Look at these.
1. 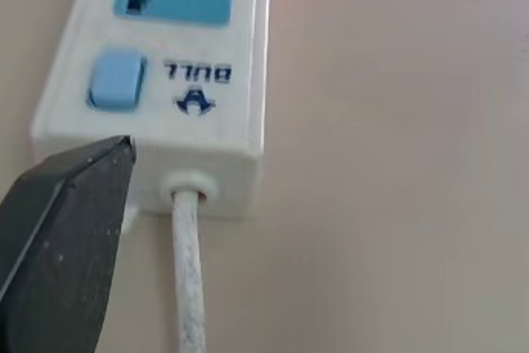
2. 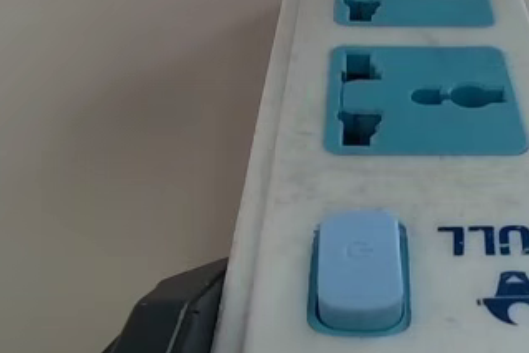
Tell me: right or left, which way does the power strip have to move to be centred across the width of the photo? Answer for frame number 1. Right
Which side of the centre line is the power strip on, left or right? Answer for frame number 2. Right
